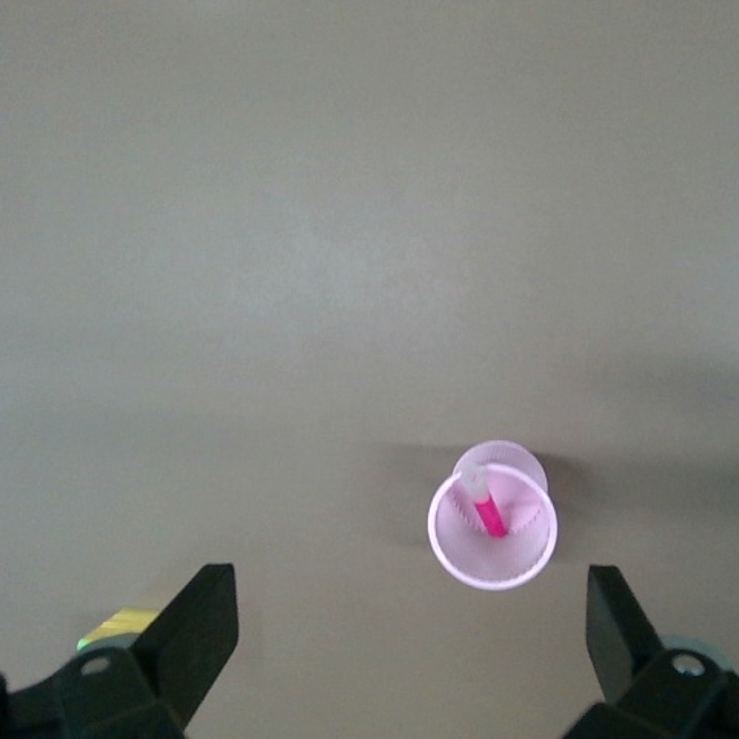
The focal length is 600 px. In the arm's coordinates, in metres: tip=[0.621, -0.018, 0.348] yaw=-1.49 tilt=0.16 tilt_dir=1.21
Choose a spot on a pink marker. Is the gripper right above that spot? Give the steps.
Pink marker: at (473, 478)
Spot straight below the gripper: (498, 442)
Gap right in the picture ≈ -0.010 m
Gap up in the picture ≈ -0.010 m
Picture right, in the arm's axes = (cos(yaw), sin(yaw)) = (cos(-1.49), sin(-1.49)) = (0.081, -0.997)
Picture up, in the arm's axes = (-sin(yaw), cos(yaw)) = (0.997, 0.081)
Move = gap right × picture right + gap up × picture up = -0.010 × (0.081, -0.997) + (-0.010) × (0.997, 0.081) = (-0.011, 0.009) m
New position = tip + move = (0.621, -0.018) + (-0.011, 0.009) = (0.610, -0.009) m
Length of the move = √((-0.011)² + 0.009²) = 0.014 m
Lined up (within 0.02 m)? 0.014 < 0.02, so yes
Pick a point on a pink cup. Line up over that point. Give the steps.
Pink cup: at (487, 562)
Spot straight below the gripper: (498, 442)
Gap right in the picture ≈ -0.006 m
Gap up in the picture ≈ -0.085 m
Picture right, in the arm's axes = (cos(yaw), sin(yaw)) = (cos(-1.49), sin(-1.49)) = (0.081, -0.997)
Picture up, in the arm's axes = (-sin(yaw), cos(yaw)) = (0.997, 0.081)
Move = gap right × picture right + gap up × picture up = -0.006 × (0.081, -0.997) + (-0.085) × (0.997, 0.081) = (-0.085, -0.001) m
New position = tip + move = (0.621, -0.018) + (-0.085, -0.001) = (0.536, -0.019) m
Length of the move = √((-0.085)² + (-0.001)²) = 0.085 m
Lined up already (within 0.02 m)? 0.085 ≥ 0.02, so no
